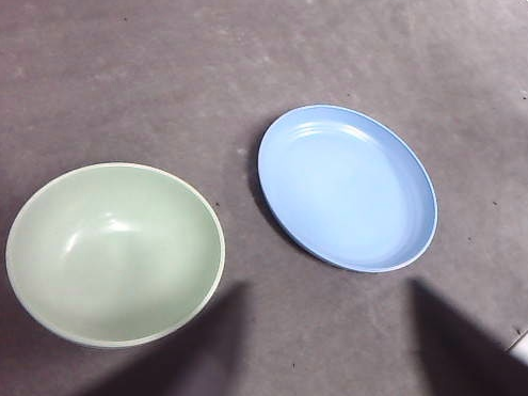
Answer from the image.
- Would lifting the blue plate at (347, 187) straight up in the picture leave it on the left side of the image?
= no
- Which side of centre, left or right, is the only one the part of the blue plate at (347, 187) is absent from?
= left
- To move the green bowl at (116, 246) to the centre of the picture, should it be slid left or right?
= right
